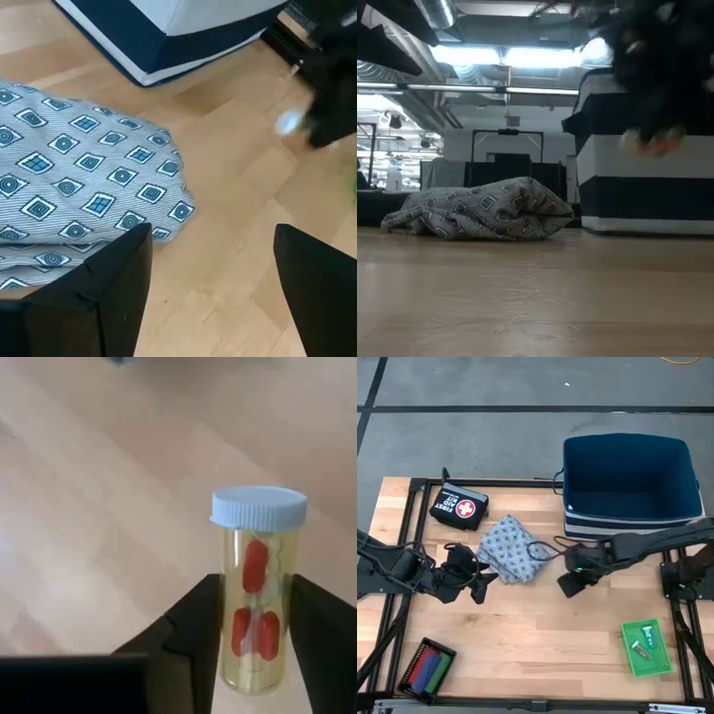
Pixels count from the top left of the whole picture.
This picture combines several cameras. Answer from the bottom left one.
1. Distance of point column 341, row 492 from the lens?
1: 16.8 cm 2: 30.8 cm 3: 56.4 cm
1
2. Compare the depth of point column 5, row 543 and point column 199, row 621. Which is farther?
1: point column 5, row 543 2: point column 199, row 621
1
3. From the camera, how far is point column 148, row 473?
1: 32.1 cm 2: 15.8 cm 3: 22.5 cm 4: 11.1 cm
3
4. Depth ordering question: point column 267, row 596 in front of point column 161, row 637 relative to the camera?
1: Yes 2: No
2
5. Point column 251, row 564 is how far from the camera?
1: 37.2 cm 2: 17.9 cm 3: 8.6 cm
3
